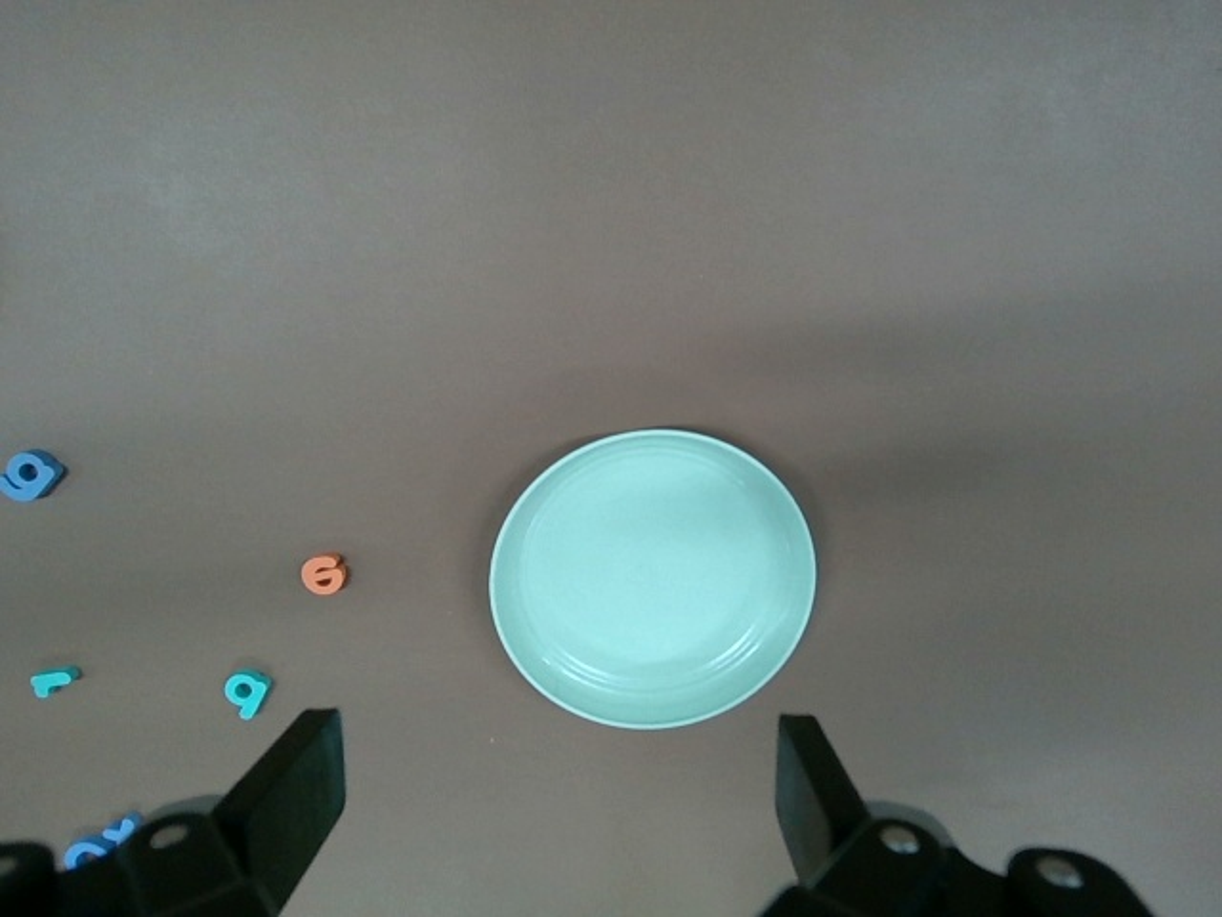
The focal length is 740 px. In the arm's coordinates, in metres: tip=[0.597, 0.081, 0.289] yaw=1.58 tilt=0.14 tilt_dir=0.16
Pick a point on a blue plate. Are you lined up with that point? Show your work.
Blue plate: at (652, 583)
Where the gripper would land: (581, 448)
Gap right in the image ≈ 0.042 m
Gap up in the image ≈ -0.095 m
Image right, in the arm's axes = (cos(yaw), sin(yaw)) = (cos(1.58), sin(1.58)) = (-0.009, 1.000)
Image up, in the arm's axes = (-sin(yaw), cos(yaw)) = (-1.000, -0.009)
Move = gap right × image right + gap up × image up = 0.042 × (-0.009, 1.000) + (-0.095) × (-1.000, -0.009) = (0.095, 0.043) m
New position = tip + move = (0.597, 0.081) + (0.095, 0.043) = (0.692, 0.124) m
Length of the move = √(0.095² + 0.043²) = 0.104 m
Lined up (within 0.02 m)? 0.104 ≥ 0.02, so no
